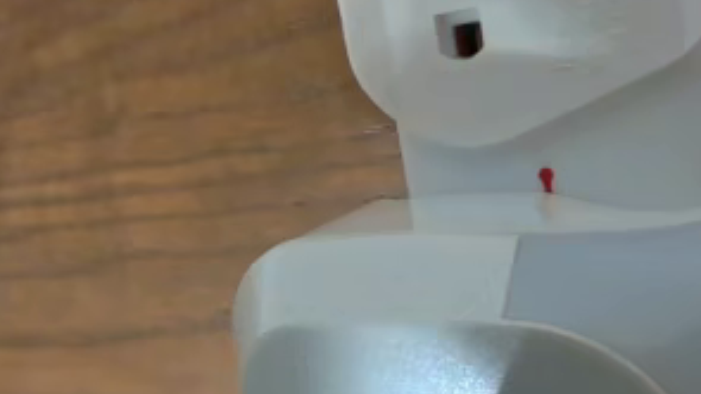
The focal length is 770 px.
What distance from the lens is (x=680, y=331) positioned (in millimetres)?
66

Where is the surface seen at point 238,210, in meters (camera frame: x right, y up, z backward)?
(-0.022, -0.003, -0.161)

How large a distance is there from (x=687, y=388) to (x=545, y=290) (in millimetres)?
15

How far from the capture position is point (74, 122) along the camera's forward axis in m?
0.178

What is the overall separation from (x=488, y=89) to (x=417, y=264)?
0.030m

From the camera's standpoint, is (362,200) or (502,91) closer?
(502,91)

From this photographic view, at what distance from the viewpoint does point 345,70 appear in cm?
14.2

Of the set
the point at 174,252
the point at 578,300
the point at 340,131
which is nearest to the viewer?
the point at 578,300

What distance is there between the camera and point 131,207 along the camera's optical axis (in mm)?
176

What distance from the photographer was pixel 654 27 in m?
0.086

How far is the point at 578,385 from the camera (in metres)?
0.067

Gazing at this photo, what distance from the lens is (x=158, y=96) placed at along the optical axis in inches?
6.49

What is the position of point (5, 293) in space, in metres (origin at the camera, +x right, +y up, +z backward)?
(-0.087, -0.025, -0.204)

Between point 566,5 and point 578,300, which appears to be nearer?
point 578,300

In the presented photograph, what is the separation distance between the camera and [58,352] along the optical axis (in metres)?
0.200

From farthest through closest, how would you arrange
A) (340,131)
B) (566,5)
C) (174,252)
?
(174,252) → (340,131) → (566,5)

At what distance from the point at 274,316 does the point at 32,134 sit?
4.76 inches

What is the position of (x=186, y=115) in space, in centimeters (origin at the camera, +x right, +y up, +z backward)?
(-3.3, 1.7, -16.2)

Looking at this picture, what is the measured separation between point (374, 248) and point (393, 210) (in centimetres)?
1.7

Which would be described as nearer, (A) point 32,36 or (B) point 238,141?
(B) point 238,141

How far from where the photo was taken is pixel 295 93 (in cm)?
14.8

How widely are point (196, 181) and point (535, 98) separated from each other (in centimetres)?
8.9
